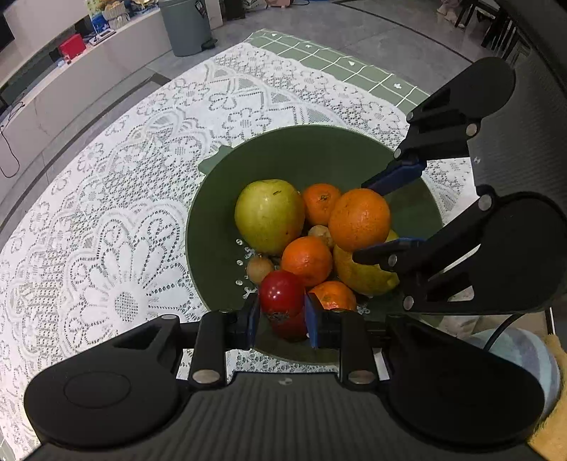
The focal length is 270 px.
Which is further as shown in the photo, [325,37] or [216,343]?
[325,37]

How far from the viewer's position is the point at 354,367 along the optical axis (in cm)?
6.5

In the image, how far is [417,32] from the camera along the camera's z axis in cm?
135.6

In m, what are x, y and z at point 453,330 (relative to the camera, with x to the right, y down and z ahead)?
(0.181, 0.101, 0.230)

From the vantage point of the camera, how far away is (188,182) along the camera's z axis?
305 mm

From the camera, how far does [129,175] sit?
31.6 centimetres

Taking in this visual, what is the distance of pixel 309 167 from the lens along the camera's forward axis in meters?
0.26

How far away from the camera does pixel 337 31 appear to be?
1.28m

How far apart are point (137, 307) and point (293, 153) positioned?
0.742 ft

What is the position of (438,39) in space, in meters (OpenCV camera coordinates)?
(1.179, -1.511, 1.339)

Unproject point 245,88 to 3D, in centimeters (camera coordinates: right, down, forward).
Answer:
(-6.4, -23.9, 37.7)

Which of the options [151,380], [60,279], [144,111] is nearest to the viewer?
[151,380]

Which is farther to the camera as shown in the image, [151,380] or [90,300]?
[90,300]

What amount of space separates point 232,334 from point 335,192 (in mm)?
186

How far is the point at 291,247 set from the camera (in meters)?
0.22

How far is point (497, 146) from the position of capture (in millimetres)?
83

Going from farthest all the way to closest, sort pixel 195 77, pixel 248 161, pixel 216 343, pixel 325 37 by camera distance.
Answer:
pixel 325 37, pixel 195 77, pixel 248 161, pixel 216 343

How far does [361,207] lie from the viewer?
167mm

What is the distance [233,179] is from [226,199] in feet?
0.06

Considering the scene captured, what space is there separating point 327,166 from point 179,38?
1475 millimetres

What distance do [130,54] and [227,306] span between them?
163.7 centimetres

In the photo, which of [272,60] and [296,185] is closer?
[296,185]

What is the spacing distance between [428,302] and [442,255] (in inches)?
0.91
